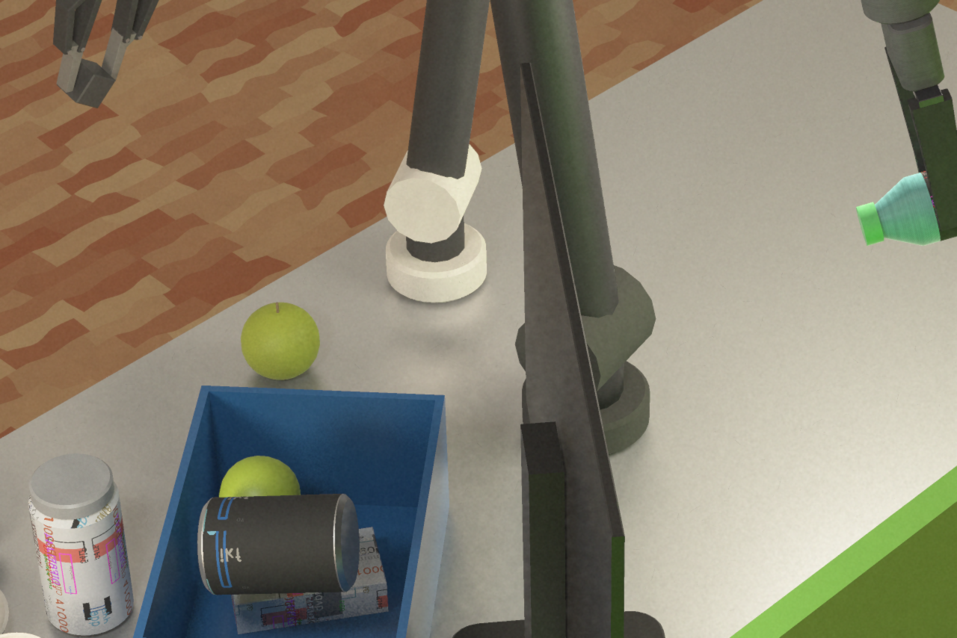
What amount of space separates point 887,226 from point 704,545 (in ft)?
1.185

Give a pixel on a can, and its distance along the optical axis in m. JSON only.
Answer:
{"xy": [279, 544], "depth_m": 2.052}

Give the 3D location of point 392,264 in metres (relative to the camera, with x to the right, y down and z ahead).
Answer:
(-0.079, -0.050, 2.526)

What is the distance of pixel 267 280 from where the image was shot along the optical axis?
3727 millimetres

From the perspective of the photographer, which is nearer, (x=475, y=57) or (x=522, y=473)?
(x=522, y=473)

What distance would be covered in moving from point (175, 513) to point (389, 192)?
458 millimetres

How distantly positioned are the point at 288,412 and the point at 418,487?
12.8 centimetres

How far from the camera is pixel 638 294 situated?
2326mm

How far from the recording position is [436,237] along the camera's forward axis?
8.158ft

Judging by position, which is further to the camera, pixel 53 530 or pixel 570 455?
pixel 53 530

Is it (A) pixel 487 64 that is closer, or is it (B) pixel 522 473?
(B) pixel 522 473

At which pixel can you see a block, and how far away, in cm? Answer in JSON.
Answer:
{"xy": [90, 84], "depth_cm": 251.1}

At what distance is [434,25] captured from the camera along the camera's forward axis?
2365 millimetres

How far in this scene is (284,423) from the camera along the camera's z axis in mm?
2260

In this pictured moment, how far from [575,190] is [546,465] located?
369mm

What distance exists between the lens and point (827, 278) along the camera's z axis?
8.346 ft

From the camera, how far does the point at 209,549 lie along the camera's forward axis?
6.759 feet

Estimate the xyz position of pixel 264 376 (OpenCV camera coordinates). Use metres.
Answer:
(-0.190, 0.052, 2.450)

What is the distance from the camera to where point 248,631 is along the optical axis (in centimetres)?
218.8
